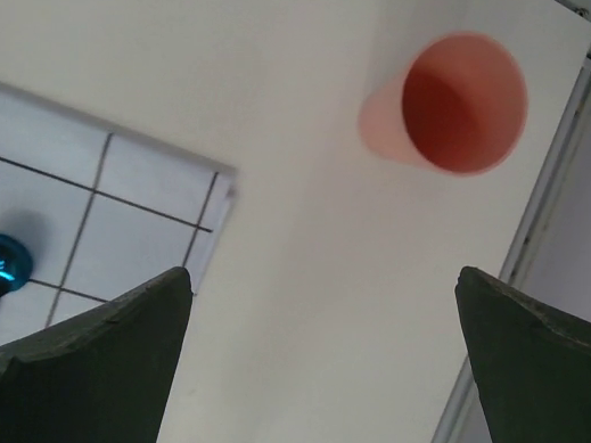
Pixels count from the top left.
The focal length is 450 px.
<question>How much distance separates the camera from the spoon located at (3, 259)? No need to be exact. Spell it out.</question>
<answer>twelve inches</answer>
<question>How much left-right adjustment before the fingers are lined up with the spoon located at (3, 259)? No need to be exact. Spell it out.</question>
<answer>left by nine inches</answer>
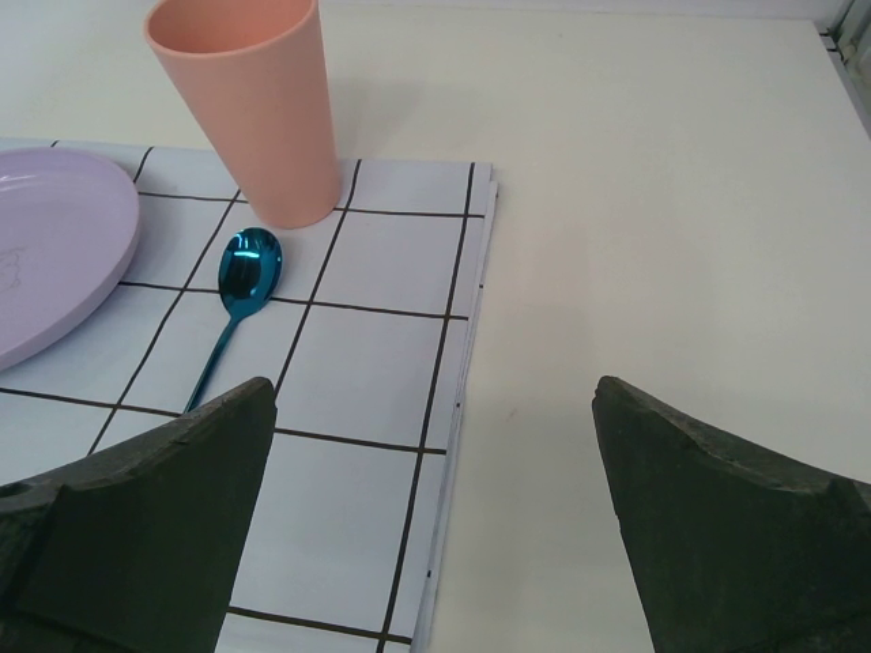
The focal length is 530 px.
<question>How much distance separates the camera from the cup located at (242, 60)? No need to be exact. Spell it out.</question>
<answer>ten inches</answer>
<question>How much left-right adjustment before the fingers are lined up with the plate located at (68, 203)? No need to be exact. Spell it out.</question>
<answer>left by ten inches</answer>
